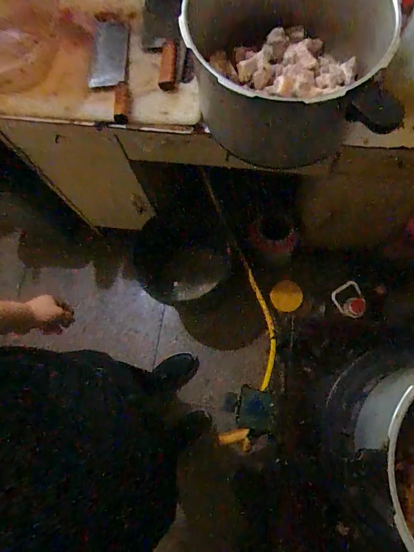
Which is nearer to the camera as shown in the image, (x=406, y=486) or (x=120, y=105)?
(x=406, y=486)

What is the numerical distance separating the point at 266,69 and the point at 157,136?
264 millimetres

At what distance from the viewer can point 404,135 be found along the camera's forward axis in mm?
700

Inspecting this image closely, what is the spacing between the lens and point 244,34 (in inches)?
26.71

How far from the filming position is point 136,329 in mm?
1474

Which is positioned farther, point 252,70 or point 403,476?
point 252,70

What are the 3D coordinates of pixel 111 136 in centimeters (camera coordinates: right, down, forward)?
(-21.4, -31.9, 82.1)

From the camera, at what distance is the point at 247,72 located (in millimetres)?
686

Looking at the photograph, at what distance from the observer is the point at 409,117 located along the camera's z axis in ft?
2.34

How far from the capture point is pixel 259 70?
684 mm

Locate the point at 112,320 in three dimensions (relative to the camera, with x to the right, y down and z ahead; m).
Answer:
(-0.389, 0.190, 1.486)

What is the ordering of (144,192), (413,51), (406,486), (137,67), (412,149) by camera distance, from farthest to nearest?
(144,192)
(137,67)
(412,149)
(413,51)
(406,486)

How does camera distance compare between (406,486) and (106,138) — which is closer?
(406,486)

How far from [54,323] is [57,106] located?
0.47 meters

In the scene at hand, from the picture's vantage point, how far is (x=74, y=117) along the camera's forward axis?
2.576 ft

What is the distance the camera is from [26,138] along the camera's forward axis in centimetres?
84.6

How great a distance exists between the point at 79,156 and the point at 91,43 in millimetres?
250

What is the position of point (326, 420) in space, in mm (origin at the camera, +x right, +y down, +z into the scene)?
(254, 306, 693)

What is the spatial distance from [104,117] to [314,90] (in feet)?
1.46

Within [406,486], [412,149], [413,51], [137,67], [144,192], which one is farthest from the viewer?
[144,192]

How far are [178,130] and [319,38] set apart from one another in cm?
35.1

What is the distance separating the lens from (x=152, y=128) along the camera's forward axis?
0.77 metres

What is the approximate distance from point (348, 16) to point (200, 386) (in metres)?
1.17
